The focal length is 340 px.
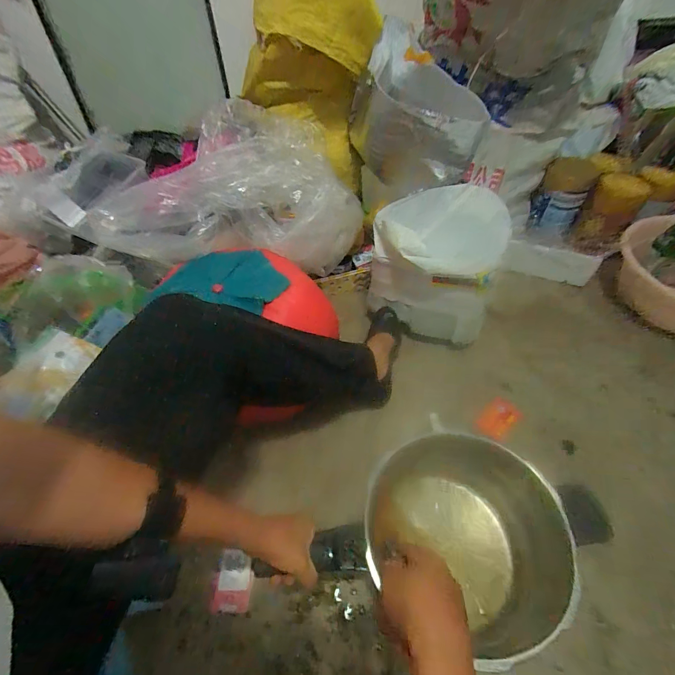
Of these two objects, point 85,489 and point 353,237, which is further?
point 353,237

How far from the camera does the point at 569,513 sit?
43.5 centimetres

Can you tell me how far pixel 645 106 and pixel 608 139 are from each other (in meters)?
0.107

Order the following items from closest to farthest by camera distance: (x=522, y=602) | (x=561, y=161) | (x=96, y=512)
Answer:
(x=96, y=512), (x=522, y=602), (x=561, y=161)

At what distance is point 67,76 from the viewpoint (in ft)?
3.762

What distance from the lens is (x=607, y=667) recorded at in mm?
473

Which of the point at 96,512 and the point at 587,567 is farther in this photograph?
the point at 587,567

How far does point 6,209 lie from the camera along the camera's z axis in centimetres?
93.1

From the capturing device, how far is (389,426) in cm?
72.4

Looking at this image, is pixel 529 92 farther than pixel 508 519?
Yes

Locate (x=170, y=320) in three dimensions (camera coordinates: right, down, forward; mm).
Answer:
(-210, -21, 427)

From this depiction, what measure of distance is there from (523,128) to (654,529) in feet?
3.122

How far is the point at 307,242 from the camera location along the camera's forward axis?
0.770m

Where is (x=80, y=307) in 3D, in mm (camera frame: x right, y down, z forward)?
(-530, -61, 701)

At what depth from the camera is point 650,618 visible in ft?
1.701

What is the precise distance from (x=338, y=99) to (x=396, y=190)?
294 mm

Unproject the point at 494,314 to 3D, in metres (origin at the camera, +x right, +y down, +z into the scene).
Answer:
(0.398, -0.059, 0.860)

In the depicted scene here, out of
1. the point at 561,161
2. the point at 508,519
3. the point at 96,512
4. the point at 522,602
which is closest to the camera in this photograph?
the point at 96,512

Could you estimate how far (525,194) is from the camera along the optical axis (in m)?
1.059

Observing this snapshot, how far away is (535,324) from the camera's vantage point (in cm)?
88.0

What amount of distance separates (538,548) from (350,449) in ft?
1.126

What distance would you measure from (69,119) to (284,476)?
1.453 metres

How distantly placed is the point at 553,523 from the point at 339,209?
0.714 m
